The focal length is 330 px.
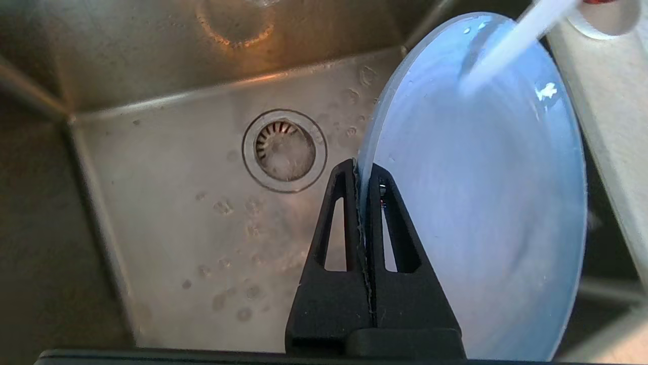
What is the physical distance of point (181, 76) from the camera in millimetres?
388

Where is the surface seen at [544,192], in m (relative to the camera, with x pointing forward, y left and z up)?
(0.237, -0.159, -0.005)

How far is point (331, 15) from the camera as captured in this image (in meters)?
0.38

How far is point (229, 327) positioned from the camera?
39.9cm

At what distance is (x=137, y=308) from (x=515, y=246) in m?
0.39

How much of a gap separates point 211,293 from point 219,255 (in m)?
0.05

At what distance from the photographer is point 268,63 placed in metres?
0.43

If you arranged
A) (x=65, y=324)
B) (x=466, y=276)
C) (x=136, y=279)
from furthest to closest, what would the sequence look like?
1. (x=136, y=279)
2. (x=65, y=324)
3. (x=466, y=276)

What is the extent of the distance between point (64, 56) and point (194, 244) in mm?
230

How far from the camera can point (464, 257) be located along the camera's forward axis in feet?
0.70

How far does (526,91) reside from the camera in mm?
225

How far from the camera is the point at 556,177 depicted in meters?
0.24

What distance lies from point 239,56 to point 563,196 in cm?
35.1

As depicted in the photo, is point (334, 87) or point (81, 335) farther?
point (334, 87)

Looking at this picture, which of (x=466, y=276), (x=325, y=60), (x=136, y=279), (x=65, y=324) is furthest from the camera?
(x=325, y=60)

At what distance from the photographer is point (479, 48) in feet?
0.62

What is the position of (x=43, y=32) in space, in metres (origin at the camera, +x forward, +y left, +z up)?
(0.261, 0.224, 0.121)

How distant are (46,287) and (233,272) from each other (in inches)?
7.43

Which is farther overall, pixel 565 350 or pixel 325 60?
pixel 325 60

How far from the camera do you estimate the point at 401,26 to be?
17.87 inches

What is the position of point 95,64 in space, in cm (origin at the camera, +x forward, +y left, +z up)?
(31.6, 22.1, 11.6)

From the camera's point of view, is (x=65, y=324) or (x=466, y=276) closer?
(x=466, y=276)

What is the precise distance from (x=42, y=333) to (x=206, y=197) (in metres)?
0.21
